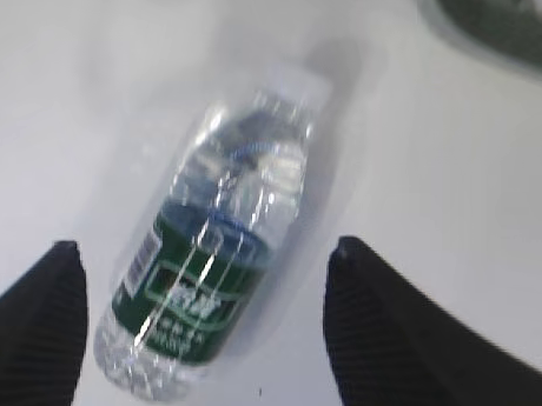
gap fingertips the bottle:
14 cm.
